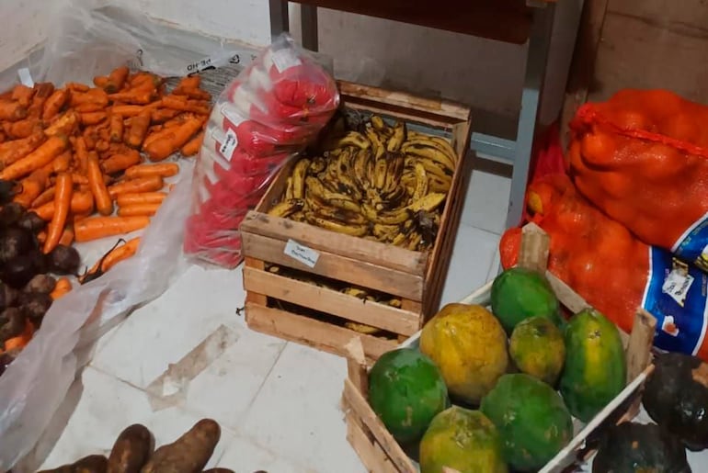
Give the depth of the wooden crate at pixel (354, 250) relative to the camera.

183 cm.

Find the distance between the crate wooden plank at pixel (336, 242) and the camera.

184 cm.

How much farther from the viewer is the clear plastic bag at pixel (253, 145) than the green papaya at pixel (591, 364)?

26 cm.

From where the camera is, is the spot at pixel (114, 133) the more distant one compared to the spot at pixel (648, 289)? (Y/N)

Y.

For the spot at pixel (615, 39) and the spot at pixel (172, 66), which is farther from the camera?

The spot at pixel (172, 66).

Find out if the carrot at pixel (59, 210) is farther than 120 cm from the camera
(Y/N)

Y.

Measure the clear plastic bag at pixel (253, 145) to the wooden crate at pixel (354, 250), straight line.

28 cm.

